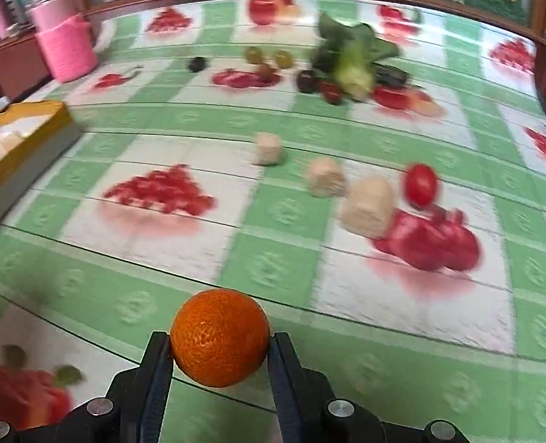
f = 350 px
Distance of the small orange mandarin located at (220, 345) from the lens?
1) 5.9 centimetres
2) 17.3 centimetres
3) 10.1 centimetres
3)
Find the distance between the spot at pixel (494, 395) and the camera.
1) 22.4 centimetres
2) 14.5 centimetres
2)
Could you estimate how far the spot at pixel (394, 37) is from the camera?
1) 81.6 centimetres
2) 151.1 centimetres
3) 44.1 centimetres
3)
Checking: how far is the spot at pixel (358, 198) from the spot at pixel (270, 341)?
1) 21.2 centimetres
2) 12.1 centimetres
2)
